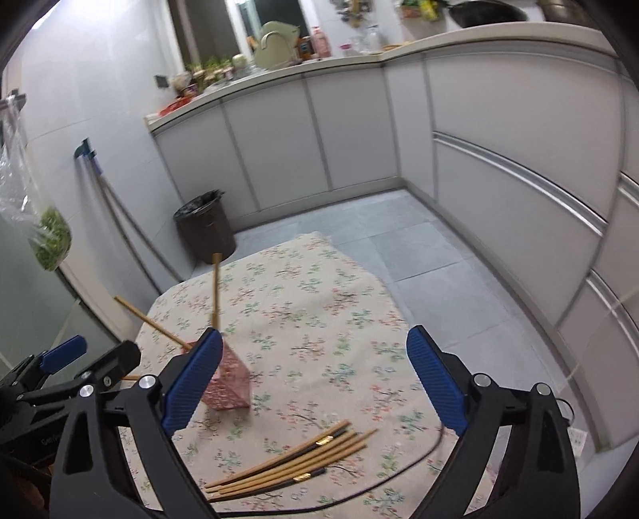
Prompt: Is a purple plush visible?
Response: No.

Prompt: Could you figure out which of the spot at column 468, row 105 and the holder at column 228, row 383 is farther away? Answer in a sentence.
Response: Comparing the holder at column 228, row 383 and the spot at column 468, row 105, the more distant object is the spot at column 468, row 105.

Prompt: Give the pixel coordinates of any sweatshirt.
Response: I can't find the sweatshirt in this picture.

Prompt: Can you tell how far the spot at column 330, row 57 is from the camera? Answer in a sentence.
Response: The distance between the lens and the spot at column 330, row 57 is 123.4 cm.

